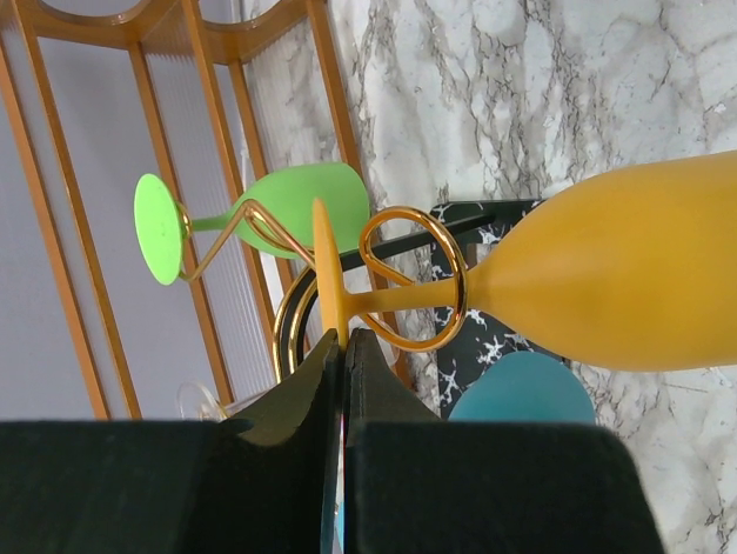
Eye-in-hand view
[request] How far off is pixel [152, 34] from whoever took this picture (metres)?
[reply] Depth: 0.519 m.
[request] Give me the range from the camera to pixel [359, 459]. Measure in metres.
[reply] Estimated at 0.032 m.
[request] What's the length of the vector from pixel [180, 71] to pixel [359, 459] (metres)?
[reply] 0.660 m
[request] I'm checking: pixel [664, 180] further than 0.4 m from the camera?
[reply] no
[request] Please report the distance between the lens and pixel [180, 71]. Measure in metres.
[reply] Approximately 0.584 m.
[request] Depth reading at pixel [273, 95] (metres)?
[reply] Pixel [273, 95] sits about 0.626 m away.
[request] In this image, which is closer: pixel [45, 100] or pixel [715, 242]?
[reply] Pixel [715, 242] is closest.
